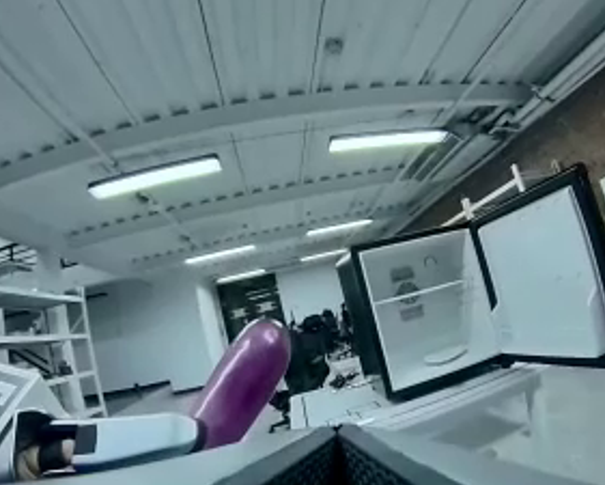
nearer the camera? point (x=203, y=42) or point (x=65, y=132) Point (x=203, y=42) is closest.
How far into the scene is point (x=567, y=121), counting from the camera? It's roughly 2.6 m from the lens.
Would you say point (x=483, y=52) or point (x=261, y=33) is farther from the camera? It would be point (x=483, y=52).
